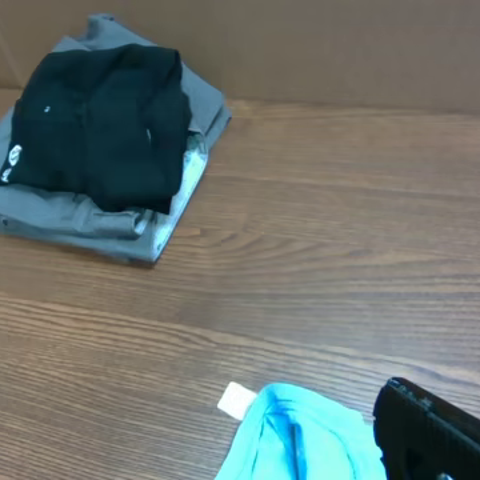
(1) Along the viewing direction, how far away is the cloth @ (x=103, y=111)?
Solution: approximately 470 millimeters
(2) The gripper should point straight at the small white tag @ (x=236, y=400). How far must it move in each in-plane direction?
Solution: 49 millimeters to the right; 217 millimeters down
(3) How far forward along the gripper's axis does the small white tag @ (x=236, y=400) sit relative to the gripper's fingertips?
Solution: approximately 205 millimeters
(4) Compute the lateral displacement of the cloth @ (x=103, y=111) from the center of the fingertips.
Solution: 84 millimeters to the left
